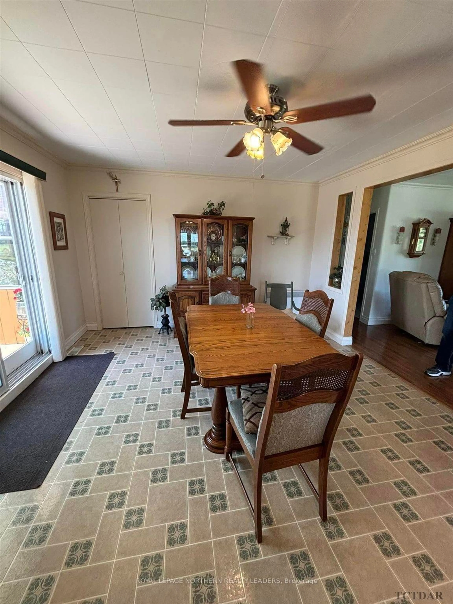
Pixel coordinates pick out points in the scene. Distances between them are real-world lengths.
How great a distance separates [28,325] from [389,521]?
12.0 ft

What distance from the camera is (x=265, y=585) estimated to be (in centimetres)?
106

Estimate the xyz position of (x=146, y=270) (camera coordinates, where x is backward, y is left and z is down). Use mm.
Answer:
(-4016, 1354, -527)

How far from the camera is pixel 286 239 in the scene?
14.1ft

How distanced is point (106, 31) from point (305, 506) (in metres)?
2.79

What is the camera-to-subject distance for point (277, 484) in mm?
1518

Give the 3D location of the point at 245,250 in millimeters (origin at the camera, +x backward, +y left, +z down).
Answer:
(-3949, -312, -865)

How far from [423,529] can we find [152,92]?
3.20m

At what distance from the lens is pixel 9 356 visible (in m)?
2.41

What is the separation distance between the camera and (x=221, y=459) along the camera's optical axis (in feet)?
5.49

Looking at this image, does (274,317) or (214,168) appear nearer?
(274,317)

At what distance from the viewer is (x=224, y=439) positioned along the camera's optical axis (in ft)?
5.74

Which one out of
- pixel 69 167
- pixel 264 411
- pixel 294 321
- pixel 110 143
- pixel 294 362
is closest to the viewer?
pixel 264 411

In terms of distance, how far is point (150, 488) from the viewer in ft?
4.80

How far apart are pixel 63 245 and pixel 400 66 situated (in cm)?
381

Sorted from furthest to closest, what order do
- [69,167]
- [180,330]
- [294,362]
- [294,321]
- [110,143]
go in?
[69,167] > [110,143] > [294,321] > [180,330] > [294,362]

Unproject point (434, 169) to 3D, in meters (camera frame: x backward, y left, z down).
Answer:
(-2.35, -2.07, -1.31)

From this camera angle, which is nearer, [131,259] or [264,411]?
[264,411]

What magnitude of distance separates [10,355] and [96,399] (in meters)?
1.04

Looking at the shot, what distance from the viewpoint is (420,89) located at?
159 cm

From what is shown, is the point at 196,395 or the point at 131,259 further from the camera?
the point at 131,259

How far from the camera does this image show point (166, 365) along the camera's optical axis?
9.61 ft

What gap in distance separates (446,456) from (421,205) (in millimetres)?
4087
